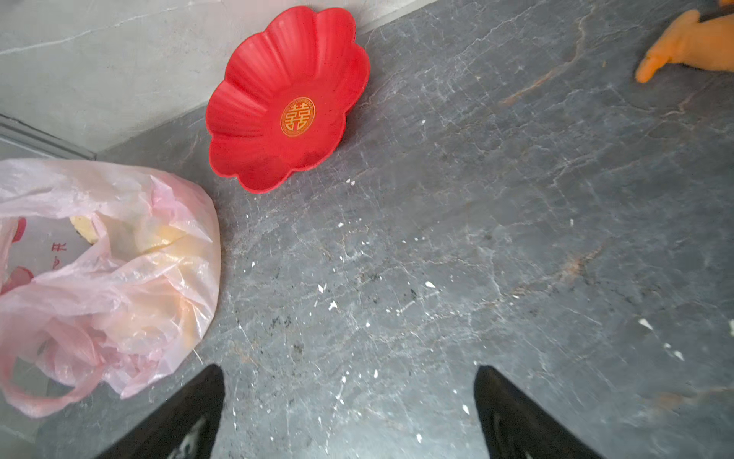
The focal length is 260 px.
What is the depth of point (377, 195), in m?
0.308
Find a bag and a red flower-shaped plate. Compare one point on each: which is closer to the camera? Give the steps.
Bag: pixel (119, 277), depth ≈ 28.8 cm
Red flower-shaped plate: pixel (286, 99), depth ≈ 39.8 cm
Comparison: 28.8 < 39.8
Closer: bag
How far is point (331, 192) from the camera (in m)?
0.334
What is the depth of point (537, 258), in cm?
23.5
